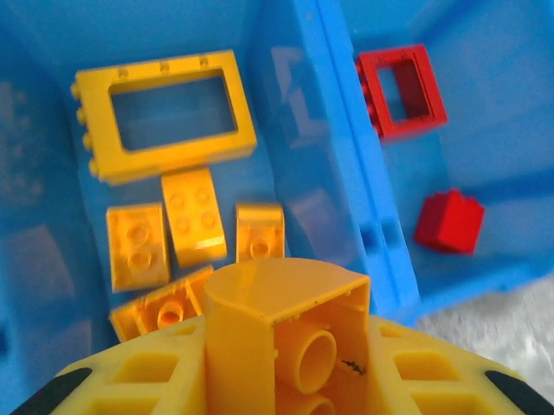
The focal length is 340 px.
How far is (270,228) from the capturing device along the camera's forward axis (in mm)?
224

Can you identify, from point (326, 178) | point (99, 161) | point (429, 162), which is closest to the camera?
point (326, 178)

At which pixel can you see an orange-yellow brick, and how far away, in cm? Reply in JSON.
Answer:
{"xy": [286, 328], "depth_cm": 7.0}

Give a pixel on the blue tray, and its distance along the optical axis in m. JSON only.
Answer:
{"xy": [346, 173], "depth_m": 0.146}

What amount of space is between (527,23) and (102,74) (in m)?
0.26

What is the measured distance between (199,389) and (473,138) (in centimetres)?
26.5

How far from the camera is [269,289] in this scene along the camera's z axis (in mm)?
74

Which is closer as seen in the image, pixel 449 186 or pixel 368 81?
pixel 368 81

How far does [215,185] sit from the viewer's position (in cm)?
24.0

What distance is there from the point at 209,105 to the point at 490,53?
0.20 metres

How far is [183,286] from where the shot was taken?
0.19 m

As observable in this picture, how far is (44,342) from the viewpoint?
133 mm

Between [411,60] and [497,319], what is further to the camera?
[497,319]

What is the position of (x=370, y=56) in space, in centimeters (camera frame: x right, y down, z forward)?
(6.5, -11.0, 24.5)

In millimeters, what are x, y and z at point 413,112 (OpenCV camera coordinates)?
(105, -76, 270)

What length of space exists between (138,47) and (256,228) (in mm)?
145

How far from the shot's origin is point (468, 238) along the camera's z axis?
0.25m

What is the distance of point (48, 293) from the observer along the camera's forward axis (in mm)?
145

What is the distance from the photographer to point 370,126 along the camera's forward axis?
15.0 centimetres
